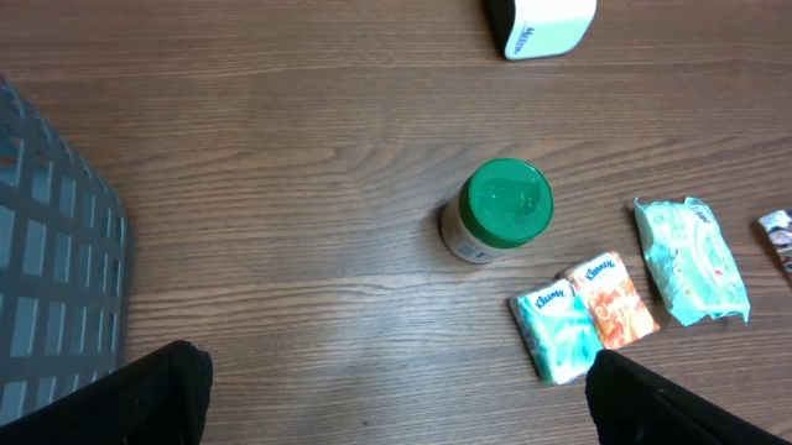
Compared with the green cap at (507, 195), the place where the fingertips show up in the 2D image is lower.
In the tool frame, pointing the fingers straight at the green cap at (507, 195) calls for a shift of 81 millimeters to the right and 38 millimeters down.
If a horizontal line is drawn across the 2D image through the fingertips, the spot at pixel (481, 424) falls below it.
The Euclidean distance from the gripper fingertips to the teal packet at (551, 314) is 268 millimeters.
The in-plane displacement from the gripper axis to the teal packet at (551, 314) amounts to 126 millimeters to the right and 139 millimeters down.
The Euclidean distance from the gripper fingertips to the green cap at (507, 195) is 219 millimeters.
